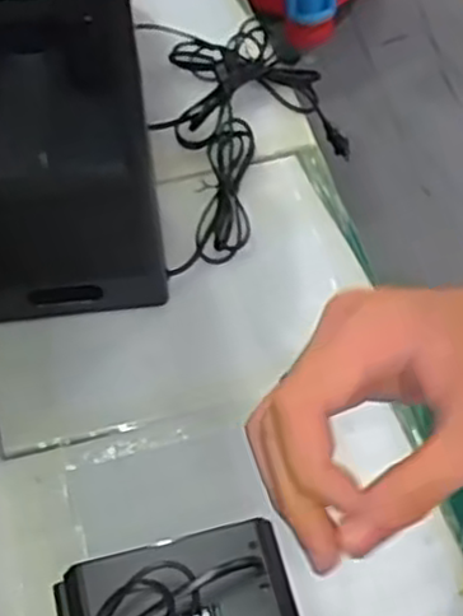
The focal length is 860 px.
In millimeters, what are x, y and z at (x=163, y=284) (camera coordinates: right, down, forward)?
(-65, -21, 840)

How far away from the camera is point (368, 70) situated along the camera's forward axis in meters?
2.07

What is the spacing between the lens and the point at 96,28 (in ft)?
1.96

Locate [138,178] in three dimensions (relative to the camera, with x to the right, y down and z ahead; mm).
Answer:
(-76, -104, 726)

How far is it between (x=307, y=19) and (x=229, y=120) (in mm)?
1337

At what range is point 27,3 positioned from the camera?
1.888 ft

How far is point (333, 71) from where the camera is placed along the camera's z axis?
6.639 ft

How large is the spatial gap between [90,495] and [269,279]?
0.28 meters

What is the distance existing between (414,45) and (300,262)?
4.929 feet

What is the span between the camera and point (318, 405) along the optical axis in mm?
272

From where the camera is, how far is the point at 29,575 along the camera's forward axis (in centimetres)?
69.8

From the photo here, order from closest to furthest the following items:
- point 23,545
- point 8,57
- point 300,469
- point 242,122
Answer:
point 300,469 → point 8,57 → point 23,545 → point 242,122

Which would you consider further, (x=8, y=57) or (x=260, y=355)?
(x=260, y=355)

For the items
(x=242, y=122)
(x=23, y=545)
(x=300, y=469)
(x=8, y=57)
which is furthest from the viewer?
(x=242, y=122)

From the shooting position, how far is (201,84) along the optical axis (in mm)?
1066

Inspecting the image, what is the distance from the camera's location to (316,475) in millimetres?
274

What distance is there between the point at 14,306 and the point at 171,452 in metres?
0.21

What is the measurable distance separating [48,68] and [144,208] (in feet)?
0.54

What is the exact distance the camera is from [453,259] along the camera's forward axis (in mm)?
1839

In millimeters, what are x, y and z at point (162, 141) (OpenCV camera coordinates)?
(-74, -178, 961)

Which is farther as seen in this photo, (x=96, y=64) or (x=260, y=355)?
(x=260, y=355)

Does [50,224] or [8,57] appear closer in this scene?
[8,57]

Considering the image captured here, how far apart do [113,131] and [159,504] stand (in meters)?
0.31
